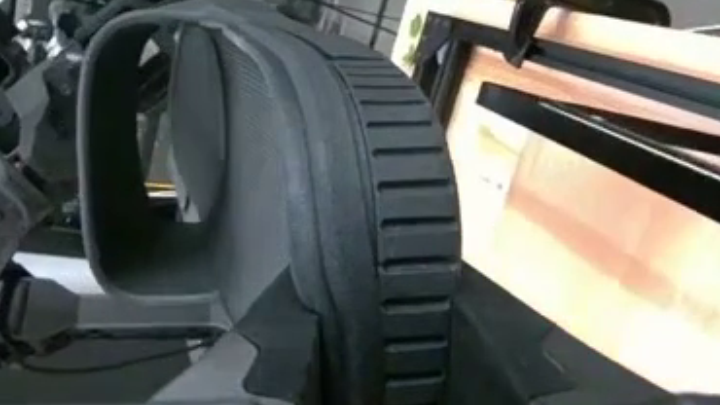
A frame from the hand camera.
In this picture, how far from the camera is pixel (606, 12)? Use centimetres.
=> 50.5 cm
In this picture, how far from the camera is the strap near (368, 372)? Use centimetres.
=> 8.4 cm
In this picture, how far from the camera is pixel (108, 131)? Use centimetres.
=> 16.0 cm
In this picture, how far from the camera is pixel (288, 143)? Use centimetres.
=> 8.9 cm
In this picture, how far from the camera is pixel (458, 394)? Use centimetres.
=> 8.1 cm
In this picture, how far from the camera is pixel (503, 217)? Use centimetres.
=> 31.5 cm
